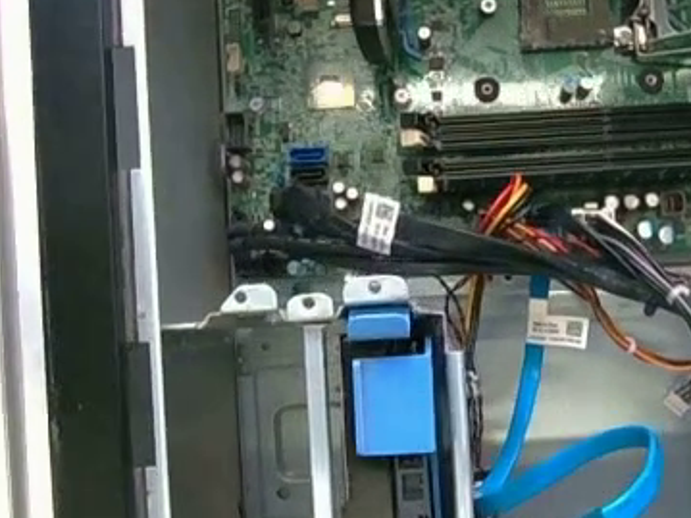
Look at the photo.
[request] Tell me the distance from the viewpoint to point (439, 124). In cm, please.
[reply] 34.1 cm.
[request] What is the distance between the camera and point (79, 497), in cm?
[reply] 19.6 cm.
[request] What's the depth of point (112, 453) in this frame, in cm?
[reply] 19.6 cm.
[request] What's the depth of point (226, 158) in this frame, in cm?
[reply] 34.9 cm.
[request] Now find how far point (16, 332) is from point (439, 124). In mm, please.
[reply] 227 mm.
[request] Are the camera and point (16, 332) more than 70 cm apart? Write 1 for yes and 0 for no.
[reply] 0
